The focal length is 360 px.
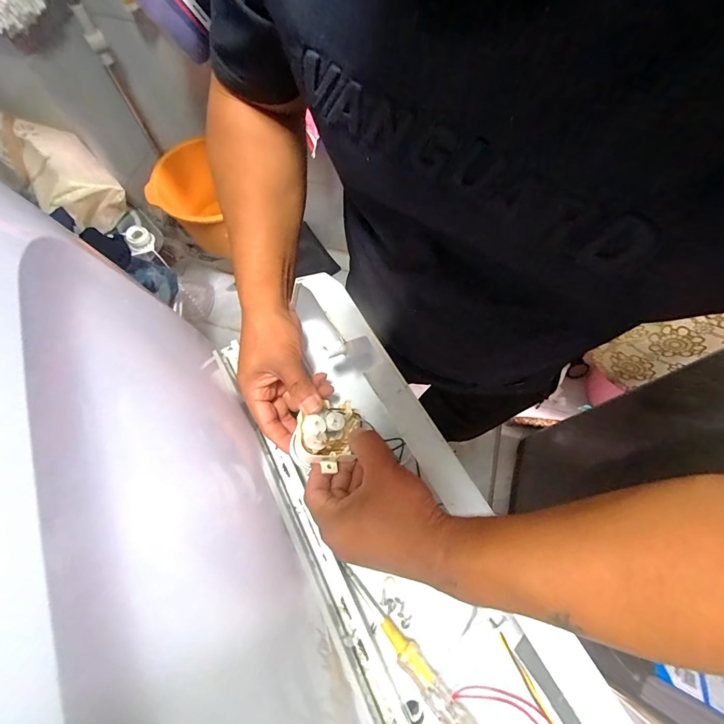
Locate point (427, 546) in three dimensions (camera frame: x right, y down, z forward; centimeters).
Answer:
(4.3, 12.2, 23.7)

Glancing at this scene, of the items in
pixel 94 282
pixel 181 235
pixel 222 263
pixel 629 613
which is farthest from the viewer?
pixel 222 263

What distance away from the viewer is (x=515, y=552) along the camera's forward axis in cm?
21.8

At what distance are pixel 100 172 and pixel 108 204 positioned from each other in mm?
82

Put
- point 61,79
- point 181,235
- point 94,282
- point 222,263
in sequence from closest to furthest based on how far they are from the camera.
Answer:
point 94,282 < point 61,79 < point 181,235 < point 222,263

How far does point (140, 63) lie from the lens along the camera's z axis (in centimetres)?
83.1

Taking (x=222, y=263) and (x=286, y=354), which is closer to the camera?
(x=286, y=354)

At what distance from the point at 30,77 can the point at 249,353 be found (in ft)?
3.110

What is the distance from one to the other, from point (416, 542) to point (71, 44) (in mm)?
1229

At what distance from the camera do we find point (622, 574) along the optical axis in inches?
7.21

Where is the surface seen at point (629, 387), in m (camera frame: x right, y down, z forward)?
(0.612, 0.059, 0.820)

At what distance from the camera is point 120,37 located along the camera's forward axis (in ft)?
2.556

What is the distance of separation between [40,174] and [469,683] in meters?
1.274

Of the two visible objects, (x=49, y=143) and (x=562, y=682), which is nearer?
(x=562, y=682)

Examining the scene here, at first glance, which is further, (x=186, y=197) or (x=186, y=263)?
(x=186, y=263)

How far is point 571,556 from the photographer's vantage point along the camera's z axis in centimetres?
20.0

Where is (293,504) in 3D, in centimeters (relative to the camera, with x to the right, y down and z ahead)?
(-7.2, 14.9, 37.4)

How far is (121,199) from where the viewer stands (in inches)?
40.86

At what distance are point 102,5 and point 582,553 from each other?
47.08 inches

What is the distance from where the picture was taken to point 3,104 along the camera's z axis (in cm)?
78.9

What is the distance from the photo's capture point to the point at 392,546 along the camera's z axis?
0.244 metres

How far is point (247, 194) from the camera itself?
13.52 inches

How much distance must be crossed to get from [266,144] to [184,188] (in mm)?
953
